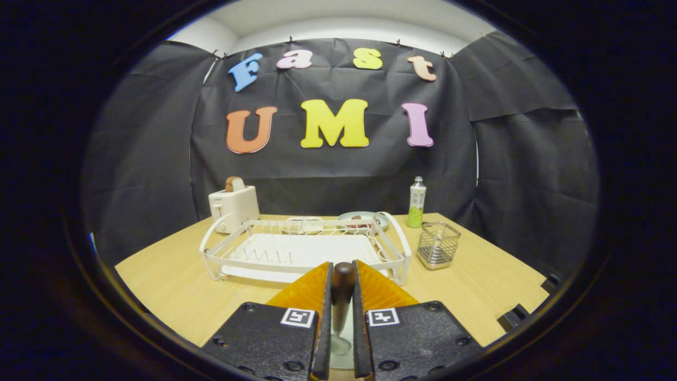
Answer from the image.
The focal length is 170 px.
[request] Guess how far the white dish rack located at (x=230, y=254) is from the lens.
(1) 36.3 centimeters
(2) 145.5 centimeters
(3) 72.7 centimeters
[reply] 1
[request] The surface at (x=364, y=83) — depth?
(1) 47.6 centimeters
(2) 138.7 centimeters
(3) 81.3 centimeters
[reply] 3
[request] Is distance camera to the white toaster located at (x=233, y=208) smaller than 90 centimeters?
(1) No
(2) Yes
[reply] 2
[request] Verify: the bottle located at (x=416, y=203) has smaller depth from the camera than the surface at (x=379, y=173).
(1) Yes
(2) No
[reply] 1
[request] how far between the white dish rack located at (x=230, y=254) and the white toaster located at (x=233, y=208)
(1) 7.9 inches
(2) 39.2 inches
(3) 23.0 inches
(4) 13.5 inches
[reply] 1
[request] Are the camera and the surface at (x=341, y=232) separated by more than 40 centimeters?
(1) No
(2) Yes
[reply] 2
